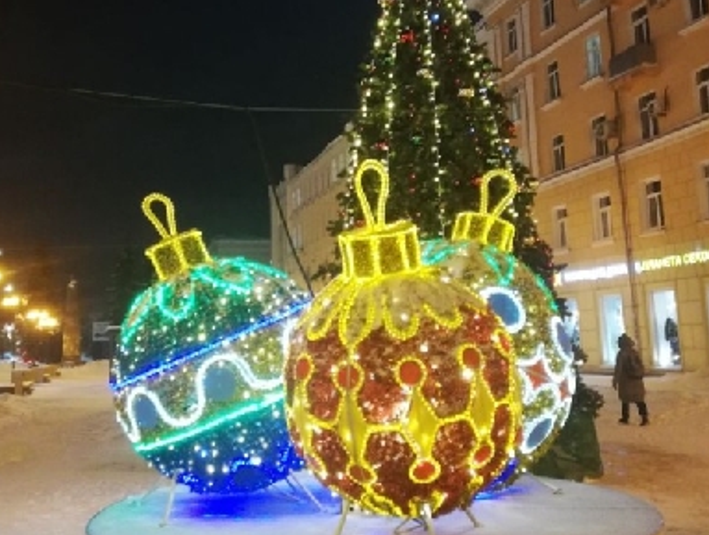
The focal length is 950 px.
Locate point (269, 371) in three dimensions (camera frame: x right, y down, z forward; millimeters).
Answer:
(-636, 766, 7067)

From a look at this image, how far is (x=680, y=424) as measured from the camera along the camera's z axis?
18.2 meters

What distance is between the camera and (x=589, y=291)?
32.8 metres

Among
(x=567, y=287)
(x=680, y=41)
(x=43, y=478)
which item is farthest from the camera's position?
(x=567, y=287)

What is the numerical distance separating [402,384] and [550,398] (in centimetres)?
262

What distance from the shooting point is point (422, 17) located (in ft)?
44.9

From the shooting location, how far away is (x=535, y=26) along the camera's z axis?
36.2 meters

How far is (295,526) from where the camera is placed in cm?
651

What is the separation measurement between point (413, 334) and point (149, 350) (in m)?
2.52

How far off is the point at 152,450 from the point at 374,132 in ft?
24.6

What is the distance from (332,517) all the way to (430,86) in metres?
7.99

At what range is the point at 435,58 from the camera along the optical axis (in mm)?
13582

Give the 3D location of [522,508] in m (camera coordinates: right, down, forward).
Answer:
(1.24, 1.77, 7.27)

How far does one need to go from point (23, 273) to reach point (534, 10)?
51618mm

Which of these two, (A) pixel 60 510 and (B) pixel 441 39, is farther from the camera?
(B) pixel 441 39

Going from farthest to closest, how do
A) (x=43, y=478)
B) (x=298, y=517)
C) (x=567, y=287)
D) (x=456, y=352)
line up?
1. (x=567, y=287)
2. (x=43, y=478)
3. (x=298, y=517)
4. (x=456, y=352)

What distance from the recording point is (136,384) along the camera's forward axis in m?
7.20

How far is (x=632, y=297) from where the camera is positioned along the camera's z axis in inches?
1195

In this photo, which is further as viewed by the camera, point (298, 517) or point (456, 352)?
point (298, 517)

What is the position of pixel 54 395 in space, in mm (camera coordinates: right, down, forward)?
(-10256, 4366, 32098)

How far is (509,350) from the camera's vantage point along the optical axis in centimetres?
596

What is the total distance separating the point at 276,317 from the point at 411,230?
1.84m

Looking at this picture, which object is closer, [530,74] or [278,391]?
[278,391]
